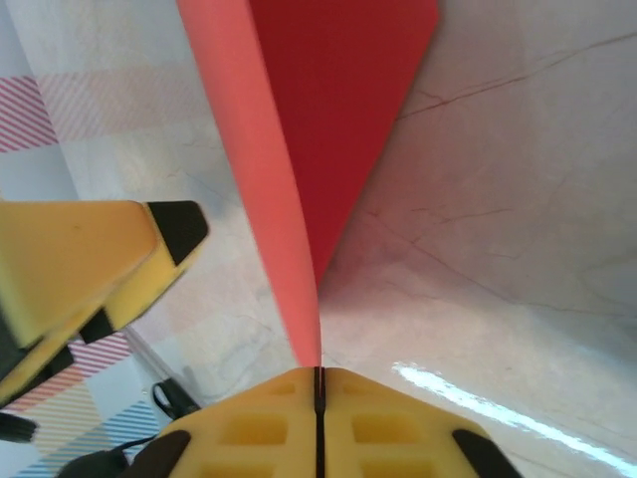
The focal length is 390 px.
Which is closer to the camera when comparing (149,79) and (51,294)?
(51,294)

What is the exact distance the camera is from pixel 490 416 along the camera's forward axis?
11.3 centimetres

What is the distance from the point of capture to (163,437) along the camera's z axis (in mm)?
62

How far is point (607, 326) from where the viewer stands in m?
0.08

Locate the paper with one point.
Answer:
(269, 169)

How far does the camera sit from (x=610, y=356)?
83 mm

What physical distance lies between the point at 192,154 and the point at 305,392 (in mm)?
160

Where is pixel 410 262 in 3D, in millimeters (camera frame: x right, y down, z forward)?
(29, 6, 116)

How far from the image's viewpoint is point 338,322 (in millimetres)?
155

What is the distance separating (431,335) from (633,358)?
1.98 inches

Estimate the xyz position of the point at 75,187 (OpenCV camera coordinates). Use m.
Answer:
(-0.334, -0.074, 0.543)

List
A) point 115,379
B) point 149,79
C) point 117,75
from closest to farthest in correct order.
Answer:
point 149,79
point 117,75
point 115,379

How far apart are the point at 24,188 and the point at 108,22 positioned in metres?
0.39

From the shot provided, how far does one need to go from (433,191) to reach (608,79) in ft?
0.14

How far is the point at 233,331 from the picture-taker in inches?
9.75

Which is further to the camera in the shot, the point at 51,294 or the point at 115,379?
the point at 115,379

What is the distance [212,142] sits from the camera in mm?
183

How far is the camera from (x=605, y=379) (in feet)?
0.28
